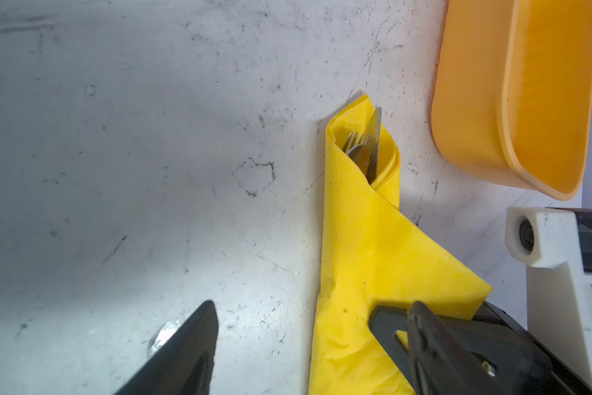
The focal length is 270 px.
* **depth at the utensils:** 18.6 cm
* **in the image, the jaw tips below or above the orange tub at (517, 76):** below
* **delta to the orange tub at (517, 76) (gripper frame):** right by 23.6 cm, up by 3.6 cm and forward by 25.3 cm
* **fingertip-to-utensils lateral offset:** right by 3.6 cm
